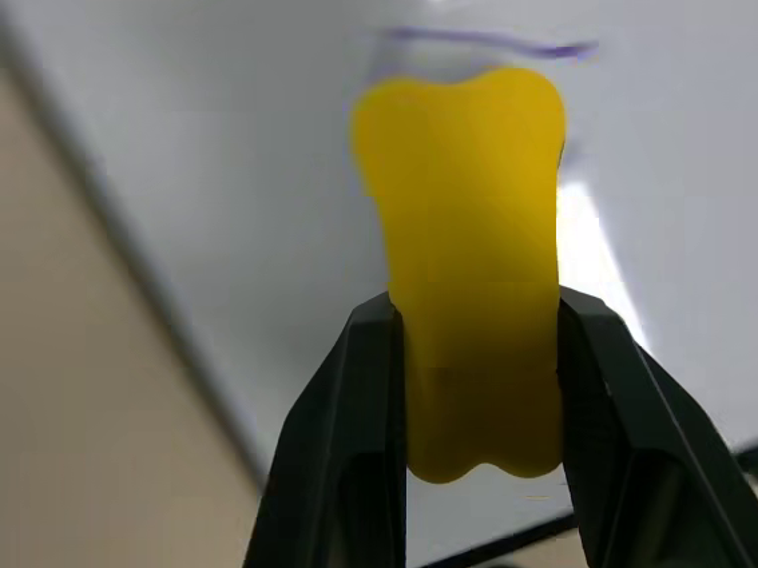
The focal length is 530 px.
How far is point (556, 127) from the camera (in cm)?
8.0
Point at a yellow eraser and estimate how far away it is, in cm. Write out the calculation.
Position in the image: (459, 159)
Endpoints: (455, 84), (479, 462)
Apparent size = sqrt((479 - 455)^2 + (462 - 84)^2) = 379 px
True size: about 5.8 cm
Depth = focal length * true size / apparent size = 530 * 5.8 / 379 = 8.1 cm
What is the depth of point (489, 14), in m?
0.10
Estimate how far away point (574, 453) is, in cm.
7.7
